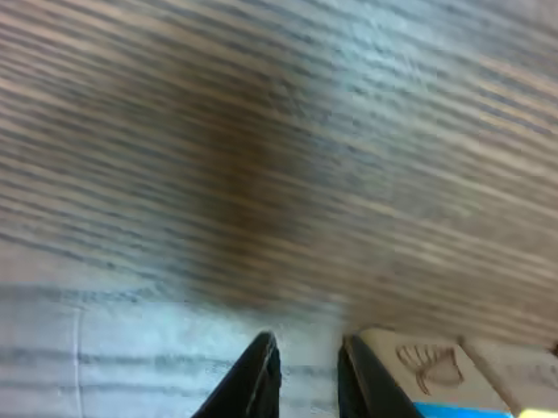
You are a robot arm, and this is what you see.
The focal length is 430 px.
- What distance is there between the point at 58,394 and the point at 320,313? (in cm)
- Around 7.3 centimetres, point to point.
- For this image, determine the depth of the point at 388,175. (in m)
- Somewhere near 0.107 metres.
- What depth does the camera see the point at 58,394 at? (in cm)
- Estimated at 11.8 centimetres.
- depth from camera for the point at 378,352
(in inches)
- Close to 4.2 inches.
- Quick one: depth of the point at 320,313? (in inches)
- 4.5 inches from the camera.
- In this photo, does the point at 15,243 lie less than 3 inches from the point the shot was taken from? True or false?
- False.
